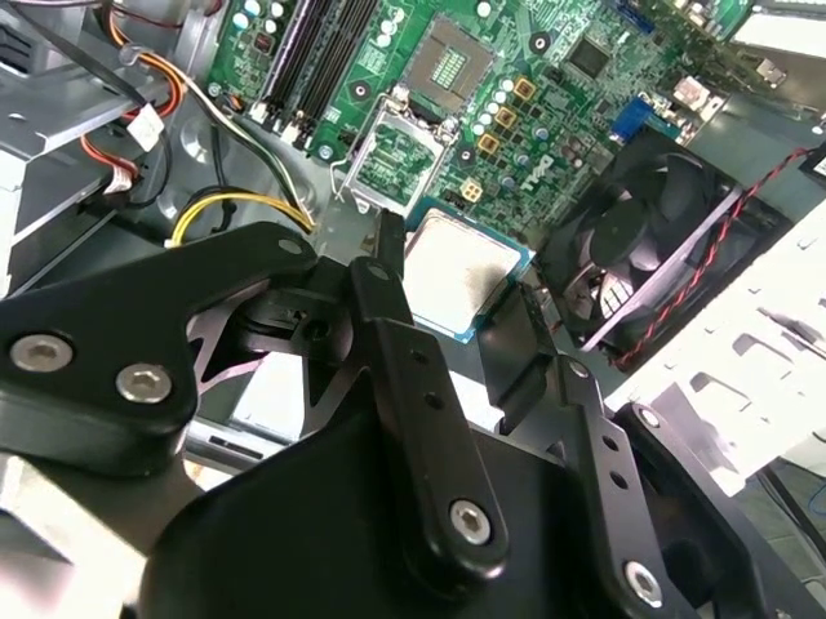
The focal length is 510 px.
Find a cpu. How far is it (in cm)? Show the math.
Location: (465, 270)
Endpoints: (424, 321), (474, 229)
Size in pixels = √((474 − 424)² + (321 − 229)²) = 105 px
Actual size ≈ 3.2 cm
Distance = focal length × actual size / size in pixels = 510 × 3.2 / 105 = 15.5 cm
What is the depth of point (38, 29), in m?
0.218
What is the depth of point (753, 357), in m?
0.416
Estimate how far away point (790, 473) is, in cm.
175.9
